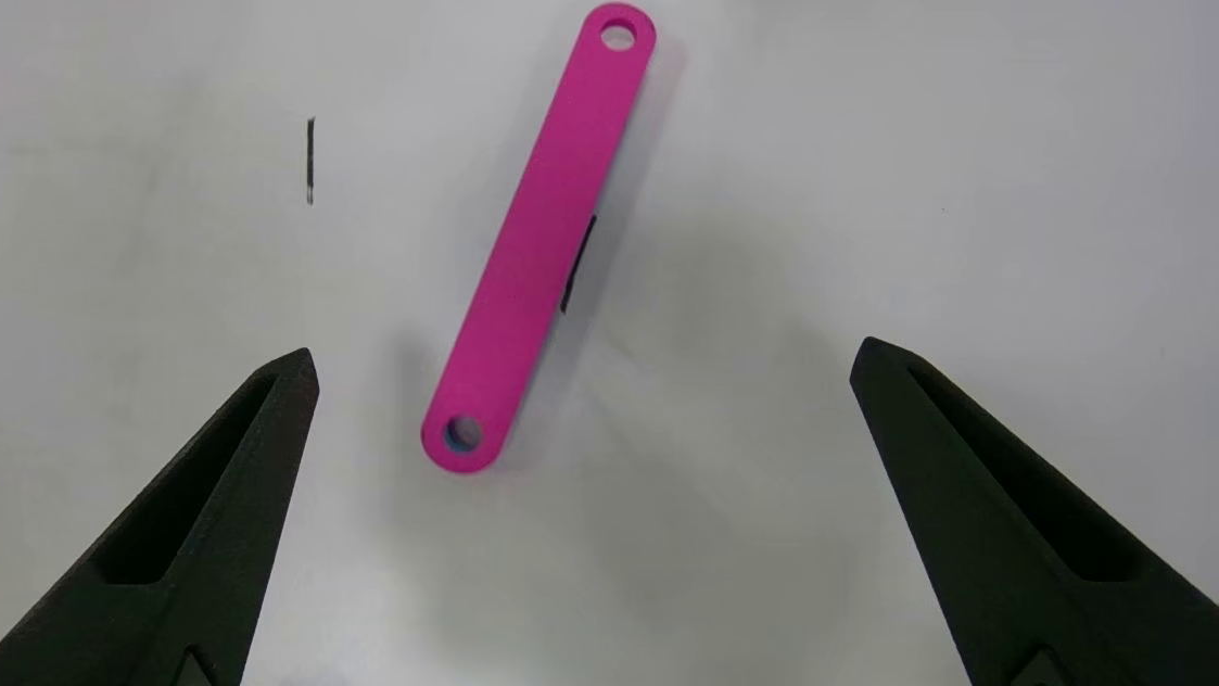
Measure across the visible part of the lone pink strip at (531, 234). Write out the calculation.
Real span ≈ 2.1 cm
Endpoints: (502, 223), (582, 254)
Span in pixels = sqrt((582 - 502)^2 + (254 - 223)^2) = 86 px
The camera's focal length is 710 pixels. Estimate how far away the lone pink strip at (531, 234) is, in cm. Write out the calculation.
Depth = focal length * real span / span in pixels = 710 * 2.1 / 86 = 17.3 cm
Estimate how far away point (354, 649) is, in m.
0.169
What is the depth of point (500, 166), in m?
0.191
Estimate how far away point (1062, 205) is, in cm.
18.8
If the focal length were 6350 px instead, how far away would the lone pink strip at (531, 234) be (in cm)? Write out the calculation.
Depth = focal length * real span / span in pixels = 6350 * 2.1 / 86 = 155.1 cm
